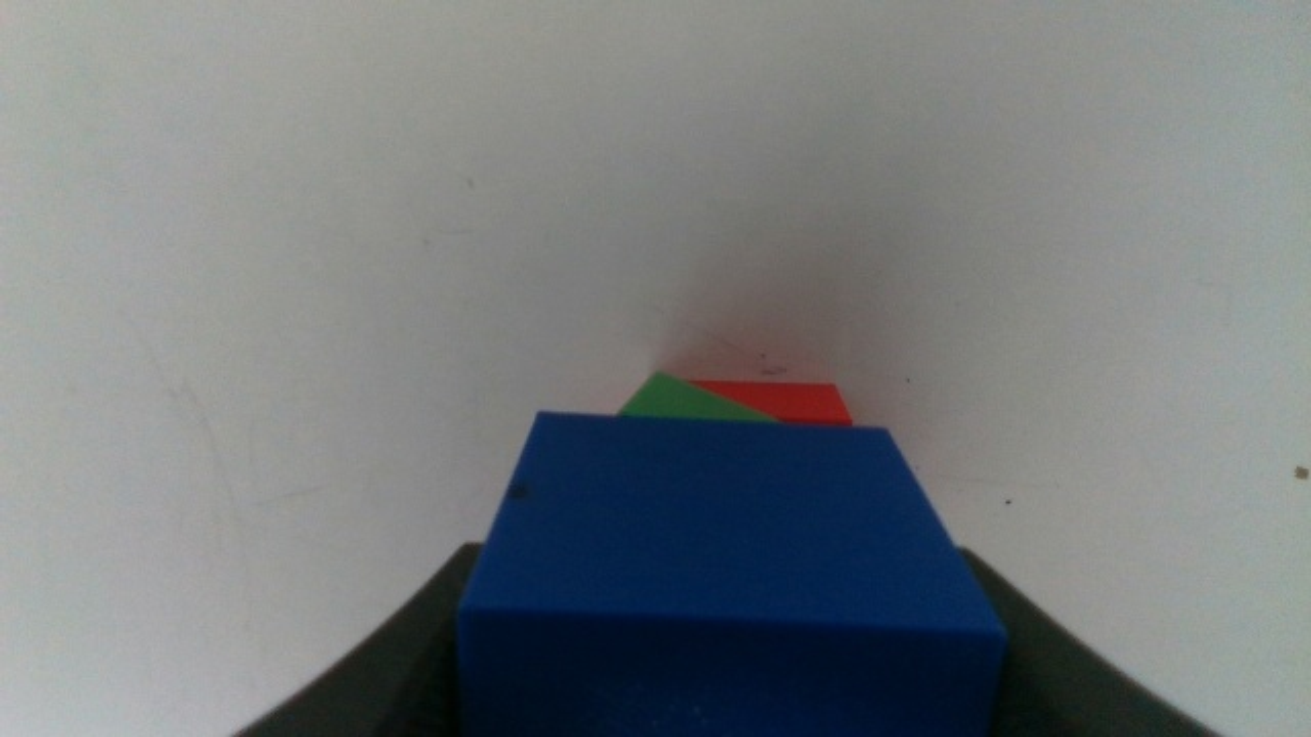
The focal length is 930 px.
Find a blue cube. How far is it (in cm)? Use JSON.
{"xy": [730, 553], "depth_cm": 11.1}
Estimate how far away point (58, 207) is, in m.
0.252
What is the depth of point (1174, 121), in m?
0.228
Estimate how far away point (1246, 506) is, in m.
0.238
